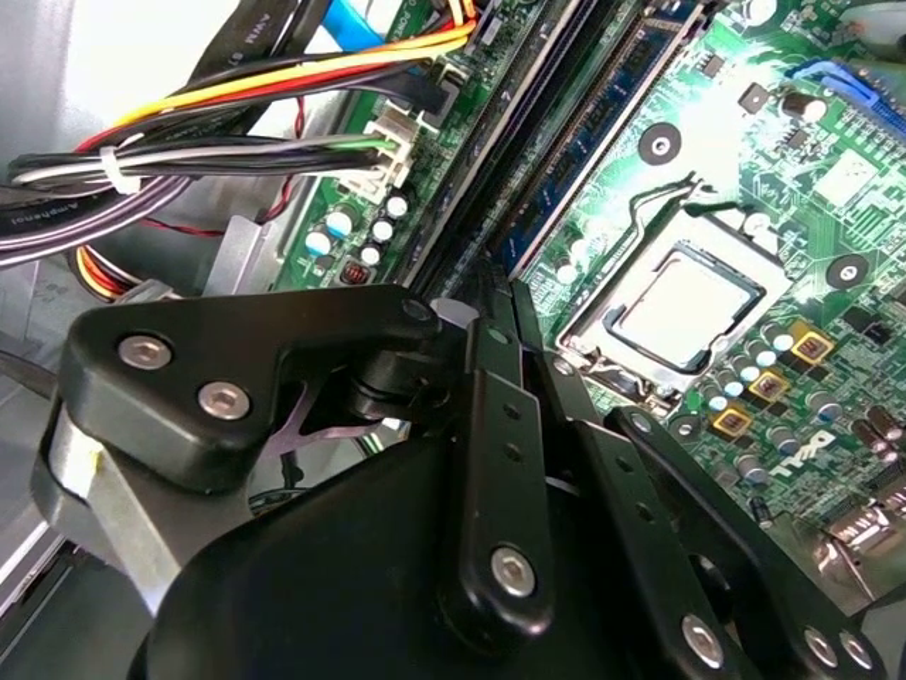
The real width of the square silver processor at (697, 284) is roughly 2.2 in.
